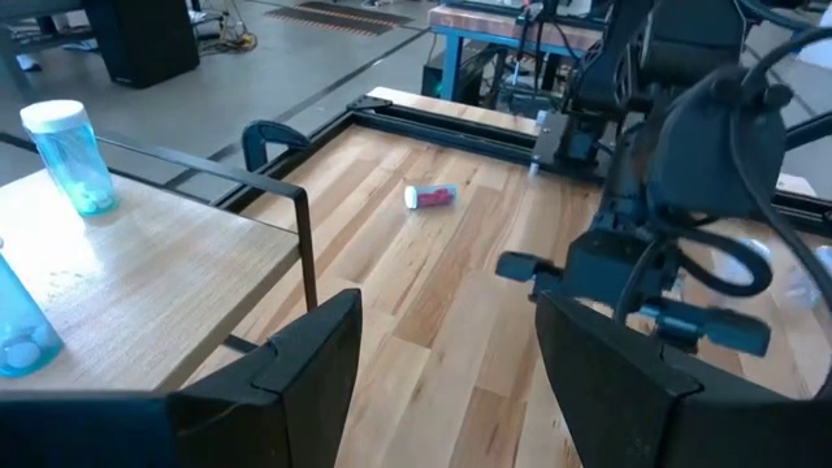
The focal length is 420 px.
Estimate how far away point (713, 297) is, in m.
0.445
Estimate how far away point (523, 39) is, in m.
1.428
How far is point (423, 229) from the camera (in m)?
0.500
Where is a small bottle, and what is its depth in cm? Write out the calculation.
Pixel: (56, 121)
Opposite edges: (48, 101), (91, 214)
Size in pixels = √((91 - 48)² + (214 - 101)²) = 121 px
Physical size ≈ 6.5 cm
Distance from the camera = focal length · physical size / size in pixels = 420 · 6.5 / 121 = 22.6 cm
